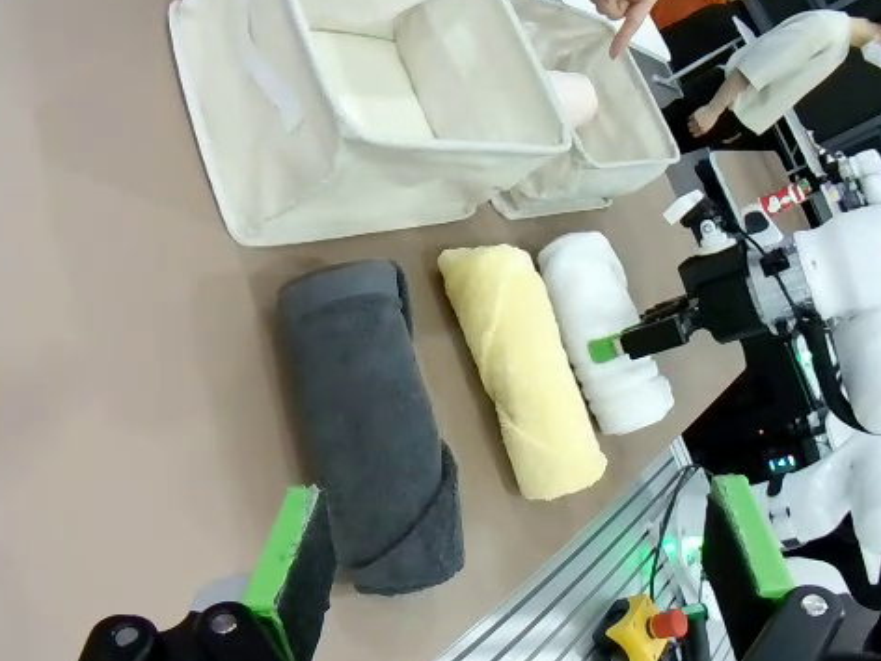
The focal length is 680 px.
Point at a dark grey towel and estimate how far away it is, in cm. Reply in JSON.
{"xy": [384, 468], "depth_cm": 38.3}
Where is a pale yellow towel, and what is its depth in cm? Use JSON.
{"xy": [496, 287], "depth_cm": 54.7}
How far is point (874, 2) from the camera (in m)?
3.575
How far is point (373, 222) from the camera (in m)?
0.526
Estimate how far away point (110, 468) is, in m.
0.315
